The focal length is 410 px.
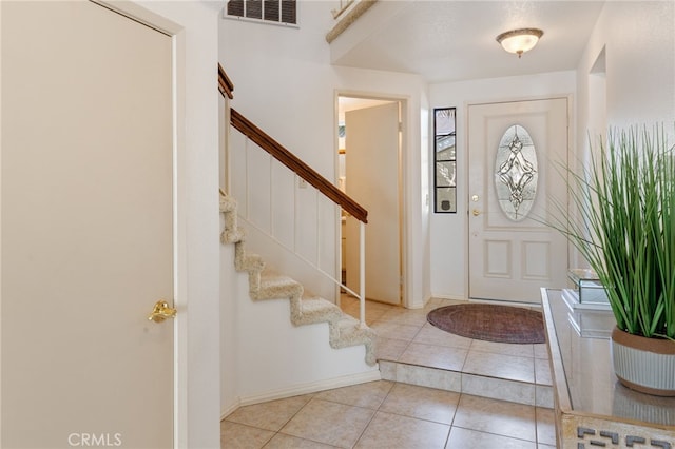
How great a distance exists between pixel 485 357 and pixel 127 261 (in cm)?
247

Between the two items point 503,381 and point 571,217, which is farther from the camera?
point 571,217

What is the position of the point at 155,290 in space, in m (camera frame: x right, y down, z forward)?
(-0.61, 0.22, 1.37)

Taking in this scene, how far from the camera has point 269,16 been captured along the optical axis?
3.48 meters

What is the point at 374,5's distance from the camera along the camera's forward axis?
115 inches

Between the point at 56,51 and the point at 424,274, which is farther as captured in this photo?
the point at 424,274

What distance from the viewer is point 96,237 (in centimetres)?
119

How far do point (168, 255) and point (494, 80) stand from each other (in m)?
3.80

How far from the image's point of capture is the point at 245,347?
2490 millimetres

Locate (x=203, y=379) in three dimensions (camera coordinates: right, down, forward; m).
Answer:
(-0.52, 0.61, 1.59)

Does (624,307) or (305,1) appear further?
(305,1)

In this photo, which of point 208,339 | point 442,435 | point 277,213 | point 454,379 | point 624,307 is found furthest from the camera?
point 277,213

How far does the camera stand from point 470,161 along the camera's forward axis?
4.25 meters

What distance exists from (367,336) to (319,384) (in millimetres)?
450

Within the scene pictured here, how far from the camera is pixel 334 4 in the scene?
12.1 ft

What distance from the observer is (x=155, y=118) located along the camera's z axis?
4.46 ft

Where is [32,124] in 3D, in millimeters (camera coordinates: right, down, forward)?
(-781, -255, 1045)

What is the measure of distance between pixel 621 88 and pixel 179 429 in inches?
106

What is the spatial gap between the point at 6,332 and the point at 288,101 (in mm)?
2914

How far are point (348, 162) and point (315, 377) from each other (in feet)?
8.67

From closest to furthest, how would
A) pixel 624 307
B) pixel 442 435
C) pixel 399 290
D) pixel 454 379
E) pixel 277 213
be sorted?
1. pixel 624 307
2. pixel 442 435
3. pixel 454 379
4. pixel 277 213
5. pixel 399 290

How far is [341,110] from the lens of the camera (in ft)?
16.7

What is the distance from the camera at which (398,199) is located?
13.6ft
